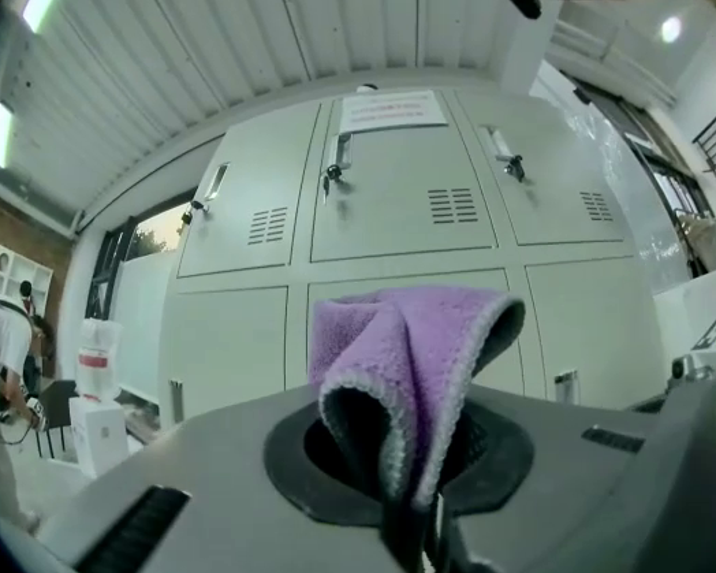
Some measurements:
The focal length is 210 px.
Query: Guess how far the spot at pixel 477,110 is from the lens.
Result: 31 cm
Query: Give the pixel coordinates of any locker doors.
Result: 399,201
